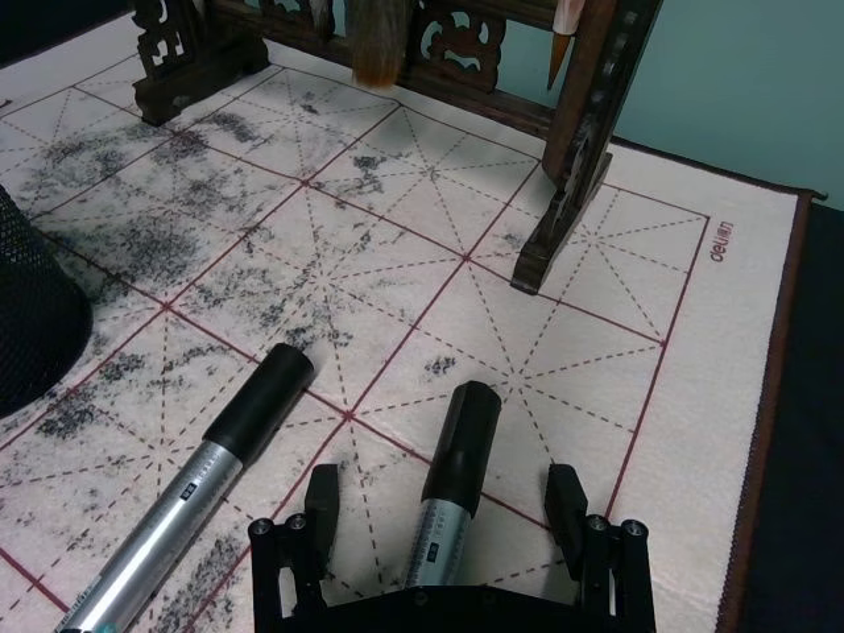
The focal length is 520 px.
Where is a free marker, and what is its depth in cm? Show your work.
Location: (218, 482)
Edge pixels: (169, 482), (212, 514)
Span in the image = √((212 − 169)² + (514 − 482)²) = 54 px
True span ≈ 1.7 cm
Depth = focal length × true span ÷ span in the image = 520 × 1.7 ÷ 54 = 16.4 cm
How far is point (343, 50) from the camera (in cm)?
26.8
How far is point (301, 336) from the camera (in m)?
0.225
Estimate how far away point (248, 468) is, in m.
0.189
